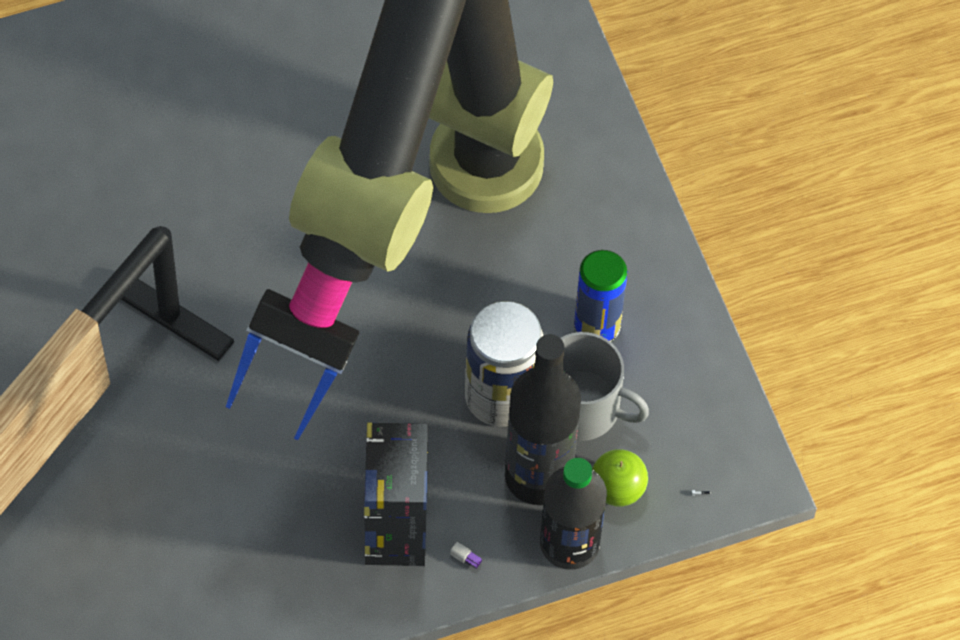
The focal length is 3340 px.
what depth is point (497,17) at
Give it in m. Roughly is fine. Number only.
3.5
Guess how far point (482,220) is from the lens. Give it in m. Roughly is fine. Number only.
3.9
Give the depth of the can at (600,294) relative to the camera. Give it in m. Roughly is fine. Number only.
3.7
Depth to the bottle at (541,422), please. Give it in m. Roughly is fine. Number only.
3.5
